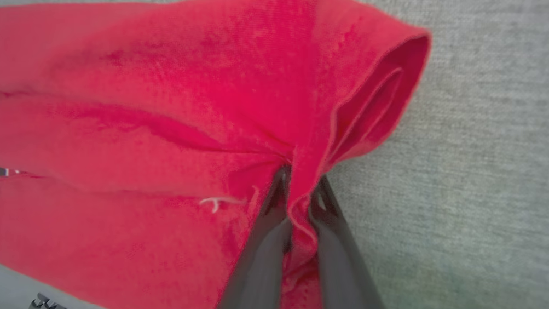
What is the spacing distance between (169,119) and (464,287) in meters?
0.124

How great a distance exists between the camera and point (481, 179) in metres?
0.078

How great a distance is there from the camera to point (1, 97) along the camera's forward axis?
0.141m

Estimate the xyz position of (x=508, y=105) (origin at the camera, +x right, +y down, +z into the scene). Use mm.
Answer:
(68, -14, 73)

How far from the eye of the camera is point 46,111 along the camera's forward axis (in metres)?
0.132

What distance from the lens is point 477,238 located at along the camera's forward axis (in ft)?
0.265

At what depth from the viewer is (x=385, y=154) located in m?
0.088

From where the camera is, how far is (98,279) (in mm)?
138

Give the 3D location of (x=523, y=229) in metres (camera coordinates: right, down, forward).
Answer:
(0.075, 0.023, 0.076)

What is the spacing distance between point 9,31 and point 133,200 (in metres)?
0.107

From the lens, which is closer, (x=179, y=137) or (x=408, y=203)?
(x=408, y=203)

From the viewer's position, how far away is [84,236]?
0.138m

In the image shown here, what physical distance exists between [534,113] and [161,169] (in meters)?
0.129

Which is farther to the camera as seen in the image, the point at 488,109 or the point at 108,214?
the point at 108,214

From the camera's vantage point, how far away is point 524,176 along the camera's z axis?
0.074m

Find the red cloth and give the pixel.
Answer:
[213,106]

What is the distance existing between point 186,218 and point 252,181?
0.036m

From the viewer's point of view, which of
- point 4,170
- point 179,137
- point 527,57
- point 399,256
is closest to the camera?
point 527,57
